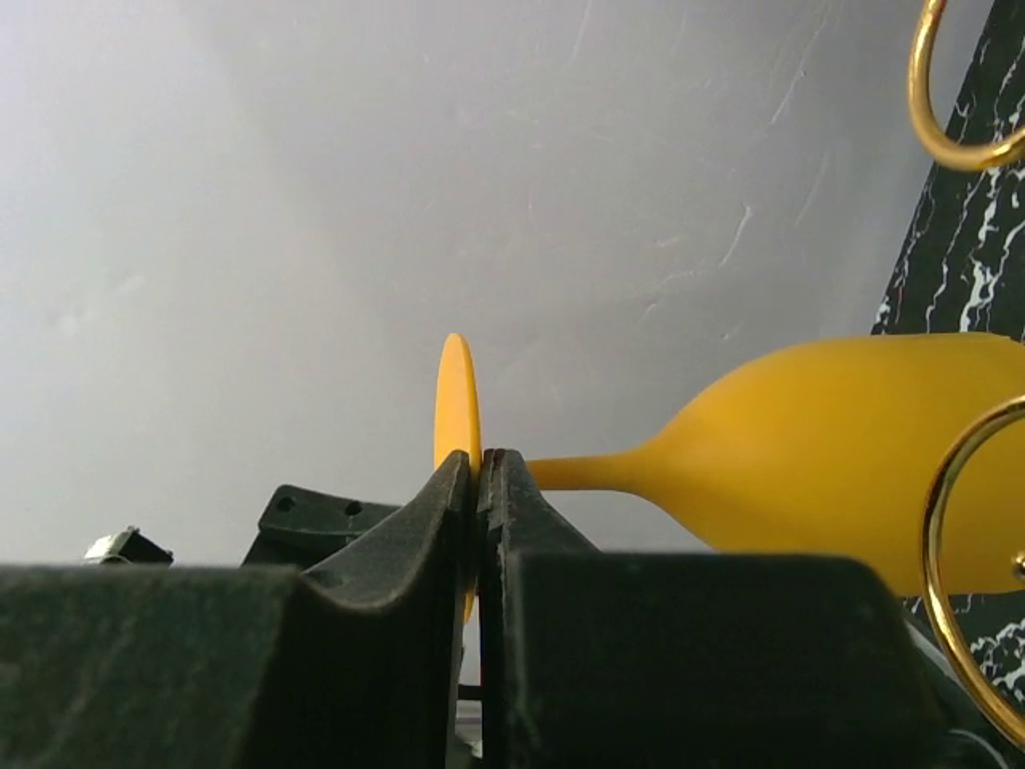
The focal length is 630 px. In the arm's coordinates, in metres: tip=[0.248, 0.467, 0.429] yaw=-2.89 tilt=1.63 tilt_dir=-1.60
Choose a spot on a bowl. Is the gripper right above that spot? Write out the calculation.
Bowl: at (849, 447)
Spot straight below the gripper: (770, 509)
Error right in the picture ≈ 0.019 m
Error up in the picture ≈ 0.005 m
Picture right, in the arm's axes = (cos(yaw), sin(yaw)) = (cos(-2.89), sin(-2.89)) = (-0.969, -0.249)
Picture up, in the arm's axes = (-sin(yaw), cos(yaw)) = (0.249, -0.969)
Move = error right · picture right + error up · picture up = 0.019 · (-0.969, -0.249) + 0.005 · (0.249, -0.969) = (-0.017, -0.010) m
New position = tip + move = (0.248, 0.467) + (-0.017, -0.010) = (0.231, 0.457) m
Length of the move = √((-0.017)² + (-0.010)²) = 0.01972 m
Lined up (within 0.02 m)? 0.01972 < 0.02, so yes
